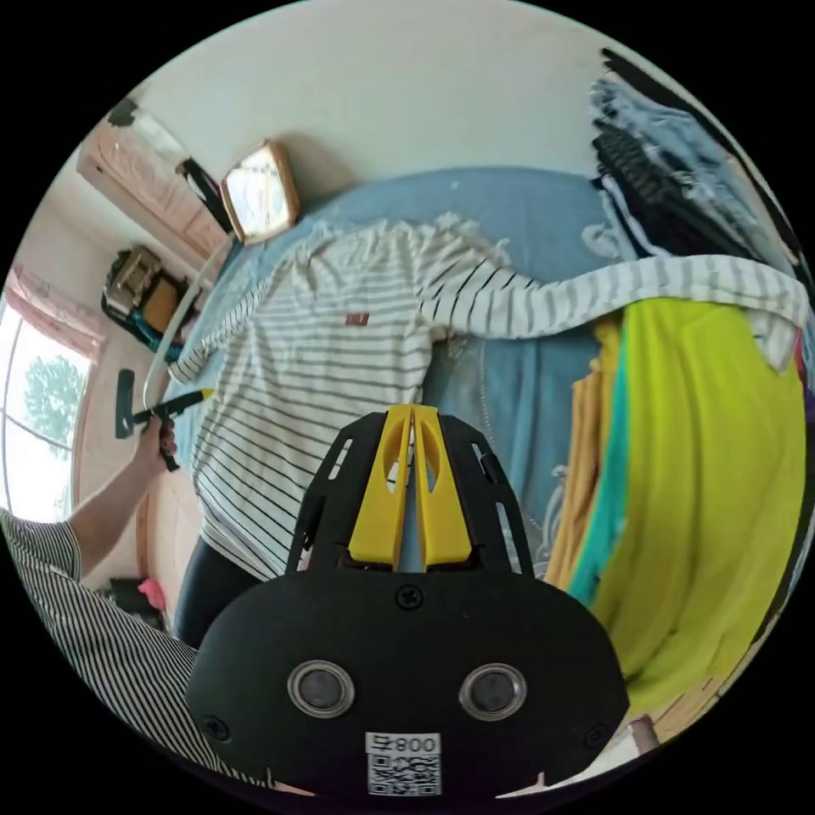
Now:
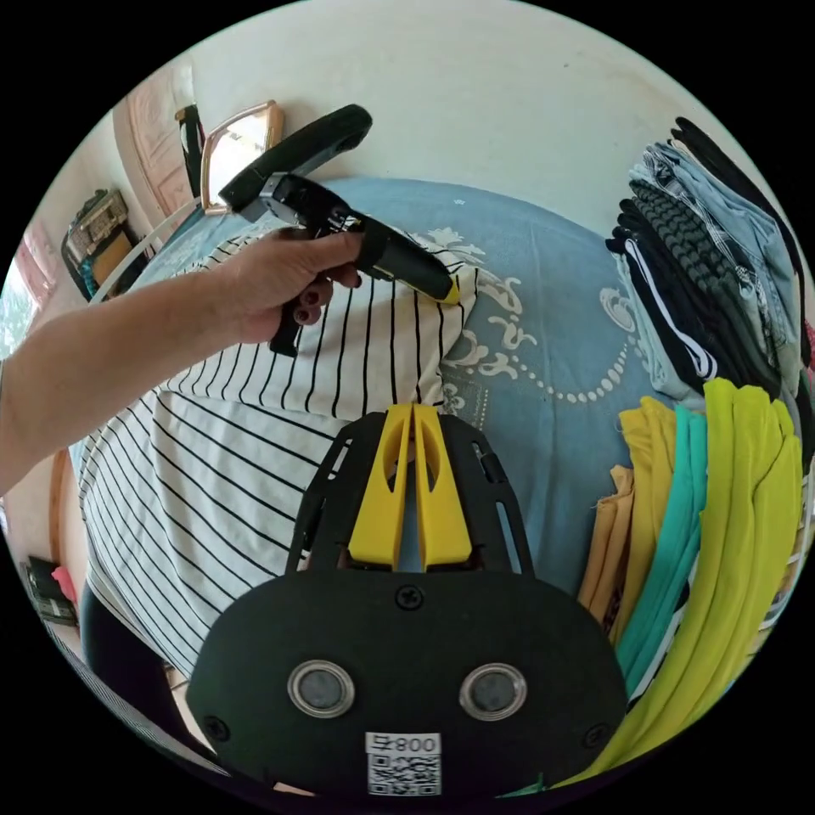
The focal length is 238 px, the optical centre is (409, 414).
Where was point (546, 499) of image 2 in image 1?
[535, 387]
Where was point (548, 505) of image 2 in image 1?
[536, 391]
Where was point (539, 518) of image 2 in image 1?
[531, 399]
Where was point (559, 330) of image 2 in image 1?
[543, 271]
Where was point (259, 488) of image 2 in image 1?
[351, 408]
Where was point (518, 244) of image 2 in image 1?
[507, 210]
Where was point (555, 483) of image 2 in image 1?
[541, 376]
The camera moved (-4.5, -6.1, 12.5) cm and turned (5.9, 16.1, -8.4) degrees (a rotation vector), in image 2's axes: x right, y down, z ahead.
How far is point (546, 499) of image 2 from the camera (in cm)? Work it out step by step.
In image 1: (535, 387)
Lens distortion: too large to triangulate
Estimated depth ≈ 18.3 cm
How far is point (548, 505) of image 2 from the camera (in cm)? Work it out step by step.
In image 1: (536, 391)
Lens distortion: too large to triangulate
Estimated depth ≈ 18.1 cm
